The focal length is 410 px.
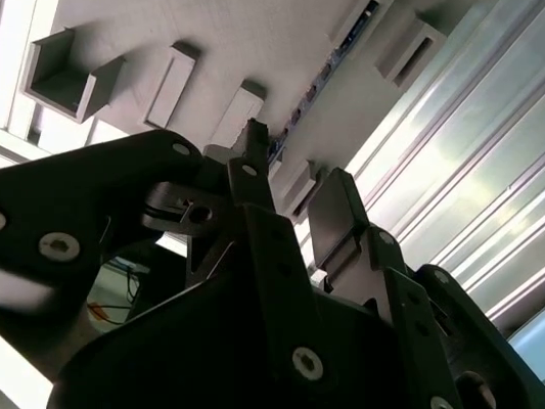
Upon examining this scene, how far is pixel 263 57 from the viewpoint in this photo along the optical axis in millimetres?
244

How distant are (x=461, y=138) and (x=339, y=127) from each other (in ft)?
0.271

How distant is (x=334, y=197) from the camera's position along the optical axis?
142 millimetres

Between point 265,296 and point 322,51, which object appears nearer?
point 265,296

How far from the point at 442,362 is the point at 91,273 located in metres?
0.068

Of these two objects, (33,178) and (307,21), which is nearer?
(33,178)

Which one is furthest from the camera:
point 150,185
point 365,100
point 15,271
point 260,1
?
point 365,100

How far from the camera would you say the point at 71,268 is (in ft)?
0.212

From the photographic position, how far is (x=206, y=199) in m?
0.102

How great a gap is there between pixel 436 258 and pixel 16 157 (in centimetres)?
33.5

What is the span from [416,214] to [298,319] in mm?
255

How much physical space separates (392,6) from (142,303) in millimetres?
1073

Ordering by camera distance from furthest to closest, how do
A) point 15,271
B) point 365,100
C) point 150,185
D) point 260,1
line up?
1. point 365,100
2. point 260,1
3. point 150,185
4. point 15,271

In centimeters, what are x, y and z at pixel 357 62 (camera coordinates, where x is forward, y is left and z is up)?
(24.2, -5.1, 8.5)

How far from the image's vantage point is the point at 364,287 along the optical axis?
106mm

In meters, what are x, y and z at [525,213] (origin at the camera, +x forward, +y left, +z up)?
(0.298, -0.186, -0.006)

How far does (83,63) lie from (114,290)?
1.242 m

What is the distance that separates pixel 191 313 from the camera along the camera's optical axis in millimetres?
72

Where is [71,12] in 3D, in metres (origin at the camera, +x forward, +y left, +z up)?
(0.236, 0.121, 0.115)

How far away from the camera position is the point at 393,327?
3.31 inches

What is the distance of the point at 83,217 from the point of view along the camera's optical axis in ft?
0.243

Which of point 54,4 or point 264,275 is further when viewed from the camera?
point 54,4

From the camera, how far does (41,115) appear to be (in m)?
0.281
